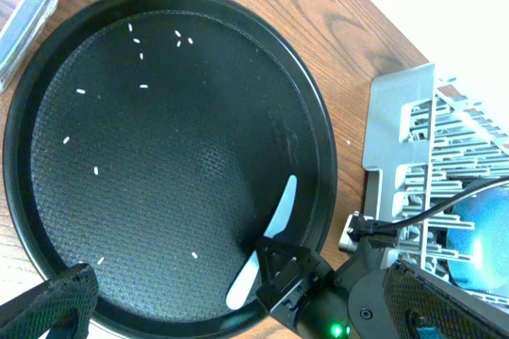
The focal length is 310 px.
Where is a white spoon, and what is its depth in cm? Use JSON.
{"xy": [240, 288], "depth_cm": 33.6}
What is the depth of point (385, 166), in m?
0.452
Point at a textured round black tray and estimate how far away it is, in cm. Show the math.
Position in the image: (196, 140)
Opposite edges: (4, 168), (336, 168)
Span in pixels = 336 - 4 = 332 px
Actual span ≈ 36.1 cm
Distance = focal length · actual span / span in pixels = 310 · 36.1 / 332 = 33.7 cm
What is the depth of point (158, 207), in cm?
29.6
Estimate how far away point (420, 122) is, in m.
0.440
